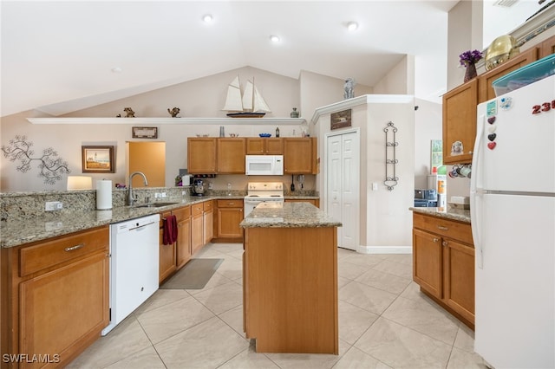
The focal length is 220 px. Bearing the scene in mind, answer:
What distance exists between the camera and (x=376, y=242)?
3.77m

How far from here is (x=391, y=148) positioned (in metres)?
3.73

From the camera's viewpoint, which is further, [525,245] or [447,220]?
[447,220]

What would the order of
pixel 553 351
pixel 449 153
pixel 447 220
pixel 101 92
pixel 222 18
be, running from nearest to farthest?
1. pixel 553 351
2. pixel 447 220
3. pixel 449 153
4. pixel 222 18
5. pixel 101 92

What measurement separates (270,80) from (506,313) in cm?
572

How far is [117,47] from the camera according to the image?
396 cm

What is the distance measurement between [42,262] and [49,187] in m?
5.88

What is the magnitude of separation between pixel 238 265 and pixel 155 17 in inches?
160

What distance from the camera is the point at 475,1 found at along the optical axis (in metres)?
2.52

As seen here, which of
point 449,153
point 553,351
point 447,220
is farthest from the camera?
point 449,153

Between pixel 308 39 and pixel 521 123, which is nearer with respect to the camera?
pixel 521 123

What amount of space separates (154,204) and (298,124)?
3538mm

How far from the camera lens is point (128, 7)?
10.7 ft

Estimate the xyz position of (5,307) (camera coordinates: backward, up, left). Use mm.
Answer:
(-1101, -606, 1333)

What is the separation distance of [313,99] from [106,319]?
510 centimetres

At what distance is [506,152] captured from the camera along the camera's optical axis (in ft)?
4.09

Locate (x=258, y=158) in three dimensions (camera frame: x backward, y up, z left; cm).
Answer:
(-482, 55, 40)

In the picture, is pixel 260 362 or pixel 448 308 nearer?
pixel 260 362

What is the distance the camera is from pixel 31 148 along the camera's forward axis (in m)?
5.39

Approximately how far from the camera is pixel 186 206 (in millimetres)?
3182

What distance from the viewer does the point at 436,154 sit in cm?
609

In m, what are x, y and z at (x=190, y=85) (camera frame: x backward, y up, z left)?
(-5.66, 2.50, 2.20)

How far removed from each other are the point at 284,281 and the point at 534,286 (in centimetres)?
131
